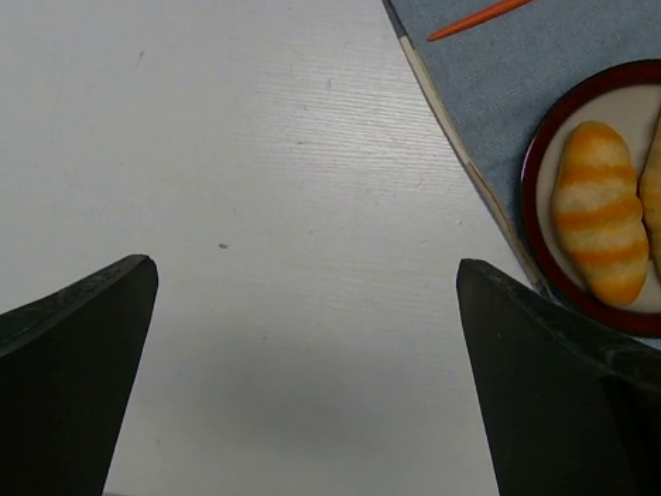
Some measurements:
1. Quick one: lateral offset from the jaws to the paler bread roll at pixel <596, 208>? I need it in centimetres. Digits only. Use signs: + is left.
-19.3
2. I want to know how far the paler bread roll at pixel <596, 208> is from the camera. I need it in centimetres. Digits only.
38.1
